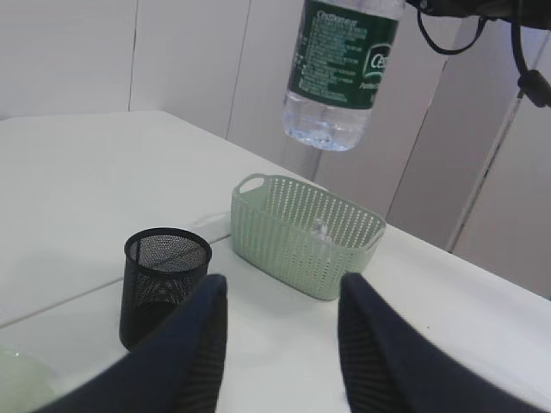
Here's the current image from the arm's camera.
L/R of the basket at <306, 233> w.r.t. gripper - right
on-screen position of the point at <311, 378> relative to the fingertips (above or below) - below
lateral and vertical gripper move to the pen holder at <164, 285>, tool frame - 10 cm left, 14 cm down
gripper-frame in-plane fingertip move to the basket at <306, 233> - 3 cm right, 16 cm down
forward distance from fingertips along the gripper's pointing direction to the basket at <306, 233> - 37 cm
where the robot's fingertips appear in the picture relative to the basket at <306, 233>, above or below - below
